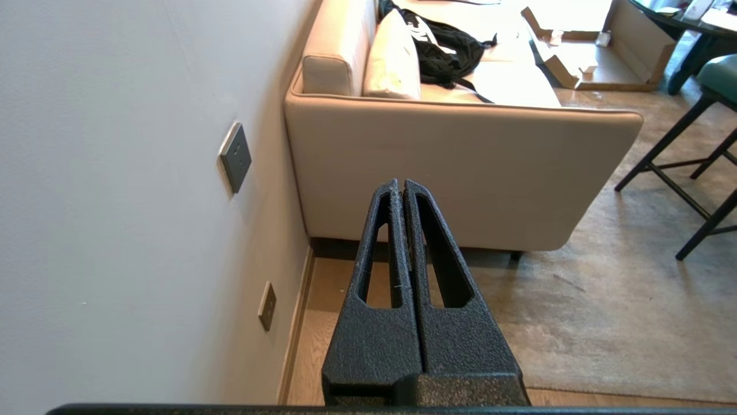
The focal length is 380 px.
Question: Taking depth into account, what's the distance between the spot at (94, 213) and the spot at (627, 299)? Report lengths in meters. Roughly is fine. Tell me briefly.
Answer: My estimate is 1.5 m.

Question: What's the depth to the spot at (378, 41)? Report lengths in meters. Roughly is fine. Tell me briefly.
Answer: I'd say 1.2 m.

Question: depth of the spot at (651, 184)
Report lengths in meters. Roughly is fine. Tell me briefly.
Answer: 1.7 m.

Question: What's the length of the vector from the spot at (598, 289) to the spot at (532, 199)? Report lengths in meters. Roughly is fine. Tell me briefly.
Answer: Estimated: 0.5 m.

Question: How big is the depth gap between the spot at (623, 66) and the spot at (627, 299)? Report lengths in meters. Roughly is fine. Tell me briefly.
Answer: About 1.1 m.

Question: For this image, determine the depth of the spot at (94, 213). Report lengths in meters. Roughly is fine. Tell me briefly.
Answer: The spot at (94, 213) sits about 0.3 m away.

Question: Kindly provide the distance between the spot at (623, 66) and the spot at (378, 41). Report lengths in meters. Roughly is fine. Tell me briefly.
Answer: The distance is about 2.0 m.

